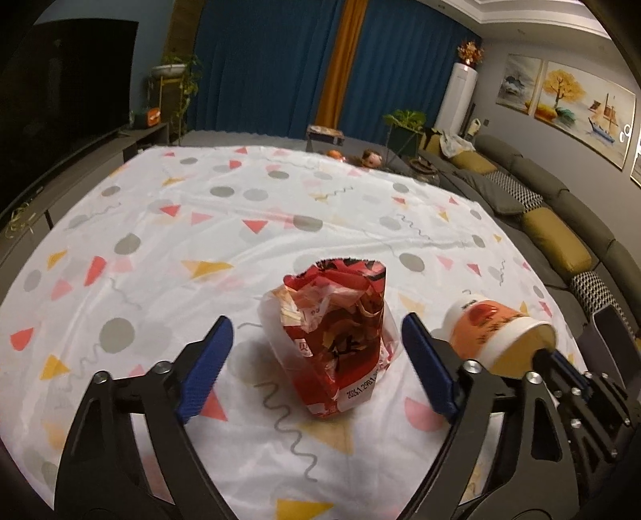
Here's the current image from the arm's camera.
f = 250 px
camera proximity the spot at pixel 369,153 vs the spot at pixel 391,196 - The spot at pixel 391,196.
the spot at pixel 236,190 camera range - 297 millimetres.
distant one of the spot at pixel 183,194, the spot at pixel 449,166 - The spot at pixel 449,166.
